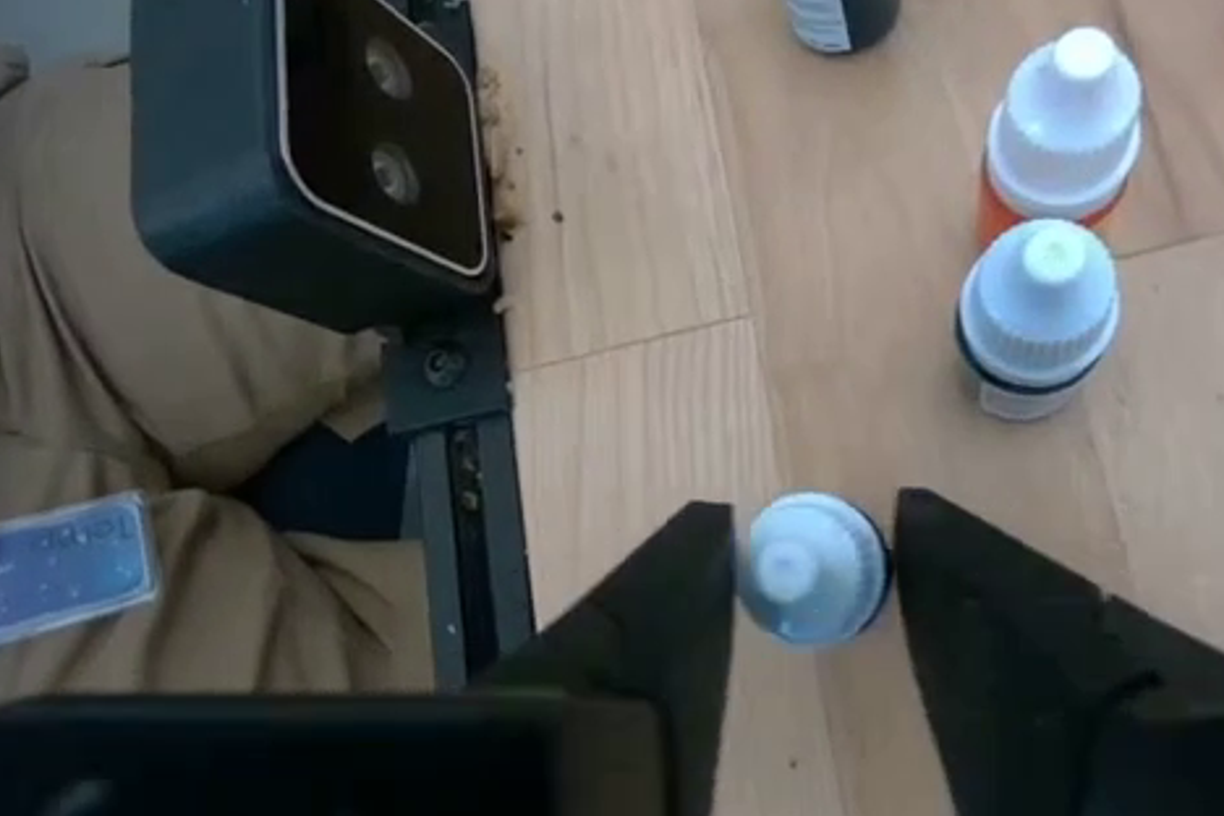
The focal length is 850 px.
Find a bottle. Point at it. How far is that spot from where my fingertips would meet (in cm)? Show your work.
Where the fingertips would meet: at (816, 521), depth ≈ 10.9 cm
Bottle: at (1063, 137), depth ≈ 9.2 cm
Forward = object depth - fingertip depth = 9.2 - 10.9 = -1.7 cm
Right of the fingertips ≈ 2.5 cm
Down from the fingertips ≈ -4.4 cm
Distance = √(forward² + right² + down²) = √((-1.7)² + 2.5² + (-4.4)²) = 5.3 cm
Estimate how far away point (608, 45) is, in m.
0.16
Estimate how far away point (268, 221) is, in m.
0.11
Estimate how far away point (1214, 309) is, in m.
0.12
